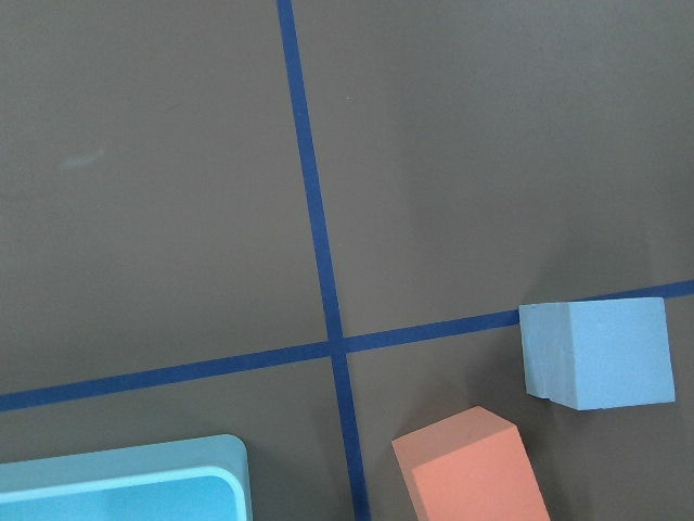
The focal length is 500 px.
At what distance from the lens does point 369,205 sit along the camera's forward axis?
1.098 feet

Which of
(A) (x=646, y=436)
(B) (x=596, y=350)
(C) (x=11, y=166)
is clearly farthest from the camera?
(A) (x=646, y=436)

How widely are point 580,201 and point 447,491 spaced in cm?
21.5

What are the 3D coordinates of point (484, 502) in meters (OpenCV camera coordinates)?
(0.073, 0.127, 0.268)

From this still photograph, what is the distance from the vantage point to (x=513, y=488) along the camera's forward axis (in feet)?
0.89

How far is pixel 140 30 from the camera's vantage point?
32.8 centimetres

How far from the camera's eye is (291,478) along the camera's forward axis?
0.31 meters

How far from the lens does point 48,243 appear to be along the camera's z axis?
31.1 cm

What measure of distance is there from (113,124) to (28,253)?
0.314 ft

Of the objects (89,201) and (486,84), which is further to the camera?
(486,84)

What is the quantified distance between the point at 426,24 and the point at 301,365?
24.8cm

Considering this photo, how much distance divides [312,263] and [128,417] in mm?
147

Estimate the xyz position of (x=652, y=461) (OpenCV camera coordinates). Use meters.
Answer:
(0.208, 0.135, 0.341)

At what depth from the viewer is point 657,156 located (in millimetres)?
360

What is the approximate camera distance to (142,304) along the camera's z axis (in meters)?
0.31

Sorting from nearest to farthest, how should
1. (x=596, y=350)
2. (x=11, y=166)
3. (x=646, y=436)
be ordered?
(x=596, y=350), (x=11, y=166), (x=646, y=436)

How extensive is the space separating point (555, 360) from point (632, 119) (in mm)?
191

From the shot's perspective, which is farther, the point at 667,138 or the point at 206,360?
the point at 667,138

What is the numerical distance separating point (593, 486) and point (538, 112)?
25.7 centimetres

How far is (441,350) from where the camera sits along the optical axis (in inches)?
13.06

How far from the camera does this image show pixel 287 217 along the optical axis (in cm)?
32.8

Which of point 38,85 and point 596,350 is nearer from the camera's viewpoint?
point 596,350

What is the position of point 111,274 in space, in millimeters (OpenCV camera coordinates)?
(-147, 7, 313)
